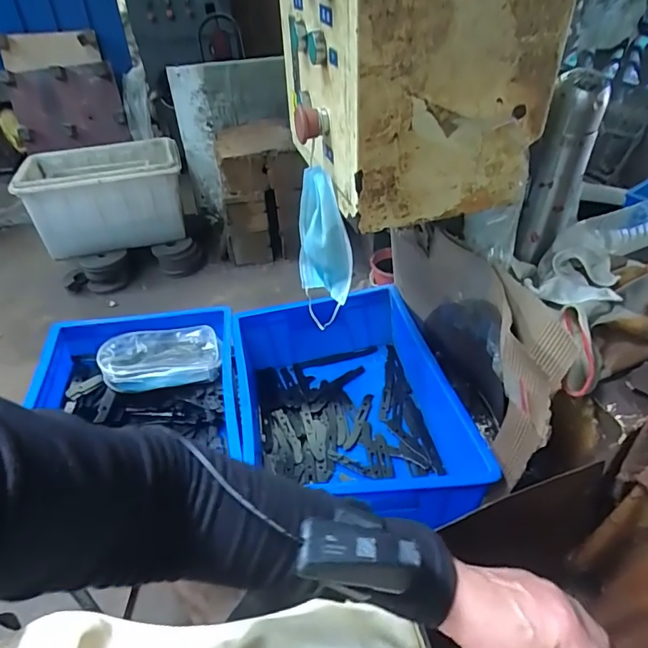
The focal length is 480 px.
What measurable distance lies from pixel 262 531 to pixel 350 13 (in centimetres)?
39.9

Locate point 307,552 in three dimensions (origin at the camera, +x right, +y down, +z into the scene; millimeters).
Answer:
(-10, 137, 284)

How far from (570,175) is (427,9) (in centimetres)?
29.4

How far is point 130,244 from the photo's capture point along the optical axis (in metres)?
2.162

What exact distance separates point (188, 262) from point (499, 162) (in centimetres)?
198.8

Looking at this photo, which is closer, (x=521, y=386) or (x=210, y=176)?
(x=521, y=386)

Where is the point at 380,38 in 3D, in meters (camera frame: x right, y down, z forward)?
(0.046, -0.231, 0.384)

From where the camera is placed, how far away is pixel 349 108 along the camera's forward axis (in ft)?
1.436

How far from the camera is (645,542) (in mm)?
448

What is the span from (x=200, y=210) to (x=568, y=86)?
7.545 feet

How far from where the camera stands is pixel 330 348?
0.914 meters

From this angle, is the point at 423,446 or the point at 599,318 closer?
the point at 599,318

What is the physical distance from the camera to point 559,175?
1.892 feet

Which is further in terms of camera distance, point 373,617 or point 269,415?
point 269,415

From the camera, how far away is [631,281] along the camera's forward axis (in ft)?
1.777

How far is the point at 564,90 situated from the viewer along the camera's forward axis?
0.518 metres

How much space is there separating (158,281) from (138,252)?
0.160m

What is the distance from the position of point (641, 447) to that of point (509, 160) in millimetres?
317

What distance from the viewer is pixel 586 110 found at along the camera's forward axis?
524mm

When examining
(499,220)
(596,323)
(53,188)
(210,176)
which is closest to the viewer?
(596,323)

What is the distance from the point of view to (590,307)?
50.5 cm

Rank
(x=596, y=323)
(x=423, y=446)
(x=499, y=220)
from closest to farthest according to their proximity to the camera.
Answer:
(x=596, y=323)
(x=499, y=220)
(x=423, y=446)

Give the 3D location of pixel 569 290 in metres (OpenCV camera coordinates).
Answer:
(0.273, -0.038, 0.527)
